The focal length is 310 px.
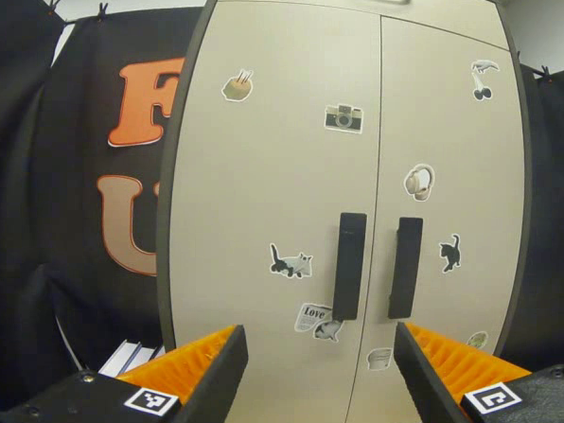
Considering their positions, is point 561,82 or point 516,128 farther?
point 561,82

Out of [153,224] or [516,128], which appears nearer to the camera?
[516,128]

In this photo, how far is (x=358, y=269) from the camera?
33.9cm

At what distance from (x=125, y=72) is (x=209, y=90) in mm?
672

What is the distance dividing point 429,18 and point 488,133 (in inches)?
9.20

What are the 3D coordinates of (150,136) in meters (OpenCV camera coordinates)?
(-0.375, -0.226, 0.772)

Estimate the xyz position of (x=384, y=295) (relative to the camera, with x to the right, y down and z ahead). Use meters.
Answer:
(0.127, 0.125, 0.358)

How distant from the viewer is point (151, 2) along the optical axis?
833 mm

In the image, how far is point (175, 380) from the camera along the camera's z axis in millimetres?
95

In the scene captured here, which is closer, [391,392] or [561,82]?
[391,392]

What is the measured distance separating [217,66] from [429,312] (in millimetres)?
467

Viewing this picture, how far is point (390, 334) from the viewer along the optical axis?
0.362 m

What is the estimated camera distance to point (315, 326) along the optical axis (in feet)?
1.192

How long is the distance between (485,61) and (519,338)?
1056 mm

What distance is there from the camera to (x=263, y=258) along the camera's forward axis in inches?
13.98

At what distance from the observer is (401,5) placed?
34.0 cm

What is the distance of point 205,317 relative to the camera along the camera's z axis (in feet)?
1.184

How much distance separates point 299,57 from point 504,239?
1.354 ft

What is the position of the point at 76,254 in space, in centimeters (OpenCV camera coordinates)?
(-64.5, 16.6, 77.8)

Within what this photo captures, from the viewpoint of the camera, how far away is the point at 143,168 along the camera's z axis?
768 millimetres

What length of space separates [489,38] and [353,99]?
1.017 ft
